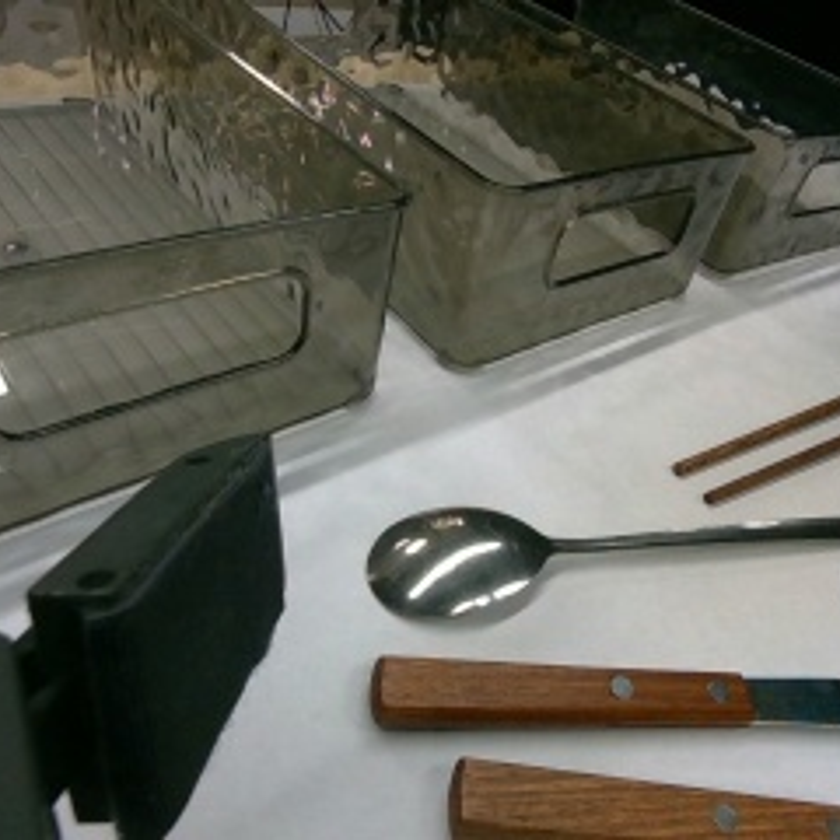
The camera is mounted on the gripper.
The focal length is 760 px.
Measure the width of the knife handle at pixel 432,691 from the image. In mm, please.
14 millimeters

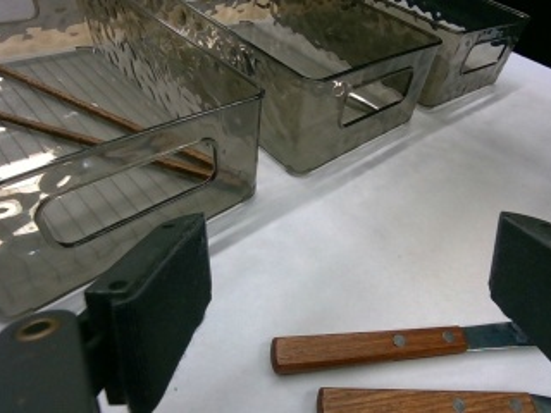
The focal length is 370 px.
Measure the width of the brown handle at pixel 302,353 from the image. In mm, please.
13 millimeters

